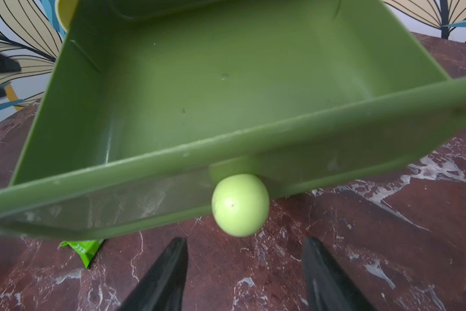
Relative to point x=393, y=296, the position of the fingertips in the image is higher.
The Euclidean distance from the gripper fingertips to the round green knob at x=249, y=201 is 3 centimeters.
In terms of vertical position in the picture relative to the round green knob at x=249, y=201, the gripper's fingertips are further down.
